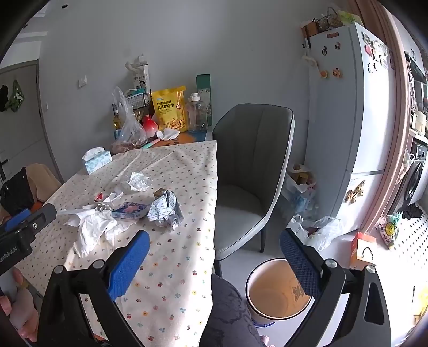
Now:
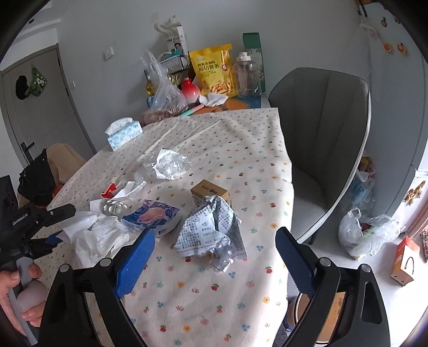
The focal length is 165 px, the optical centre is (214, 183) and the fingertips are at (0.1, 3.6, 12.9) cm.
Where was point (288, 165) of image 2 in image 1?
[215, 179]
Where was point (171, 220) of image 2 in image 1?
[142, 210]
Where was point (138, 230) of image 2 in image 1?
[122, 218]
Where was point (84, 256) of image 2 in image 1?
[87, 234]
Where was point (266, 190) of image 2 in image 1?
[198, 193]
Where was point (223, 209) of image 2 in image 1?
[171, 196]
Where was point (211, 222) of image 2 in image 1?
[165, 203]
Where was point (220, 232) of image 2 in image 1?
[170, 208]
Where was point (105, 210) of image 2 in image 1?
[97, 209]
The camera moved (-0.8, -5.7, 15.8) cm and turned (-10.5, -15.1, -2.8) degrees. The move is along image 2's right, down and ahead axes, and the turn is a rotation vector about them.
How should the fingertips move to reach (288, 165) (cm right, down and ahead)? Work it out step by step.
Match in image 1: (215, 179)
Lens distortion: too large to triangulate
Depth by eye ≈ 26.9 cm
Right of the camera ≈ 13.2 cm
Down from the camera ≈ -3.1 cm
Offset = (right, down, depth) - fingertips = (13.2, -3.1, 26.9) - (0.1, 3.6, 12.9) = (13.1, -6.7, 14.0) cm
Between the fingers? no
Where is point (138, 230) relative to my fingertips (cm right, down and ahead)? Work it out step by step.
Match in image 1: (122, 218)
Lens distortion: large, but it has little effect on this depth
With the camera's turn undone = (122, 218) rotated by (10.5, 15.1, 2.8) degrees = (173, 182)
Disparity in y = 182 - 230 = -48 px
Pixels from centre = 182 - 183 = -1 px
Depth = (focal length · move down - pixels from centre · move ahead) / disparity = (165 · (-5.7) - (-1) · 15.8) / (-48) = (-940.5 - (-15.8)) / (-48) = -924.7 / (-48) = 19.3 cm
Right of the camera ≈ -10.0 cm
Down from the camera ≈ 6.2 cm
Offset = (right, down, depth) - fingertips = (-10.0, 6.2, 19.3) - (0.1, 3.6, 12.9) = (-10.1, 2.6, 6.4) cm
Between the fingers? no
